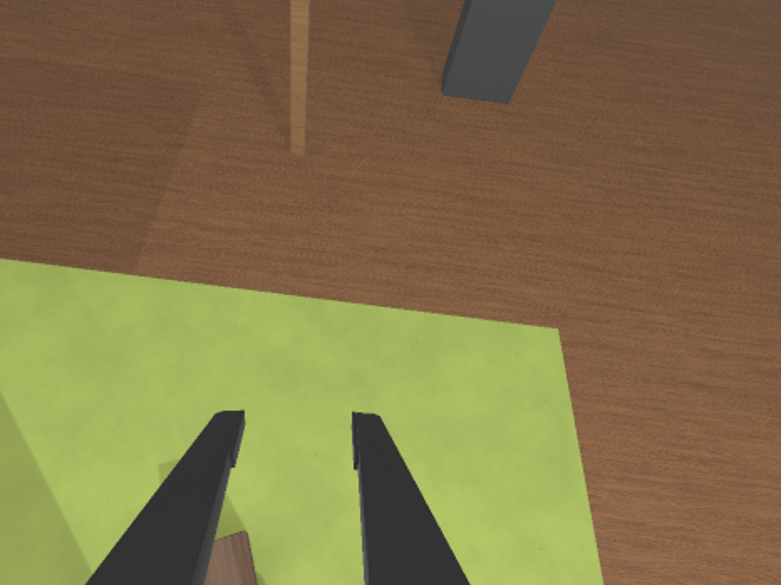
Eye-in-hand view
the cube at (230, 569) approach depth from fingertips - 0.106 meters.
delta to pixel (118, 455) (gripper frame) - Left by 0.169 meters; down by 0.209 meters; forward by 0.190 meters.
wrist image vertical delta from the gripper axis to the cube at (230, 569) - Down by 0.229 meters.
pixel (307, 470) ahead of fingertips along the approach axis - 0.188 meters.
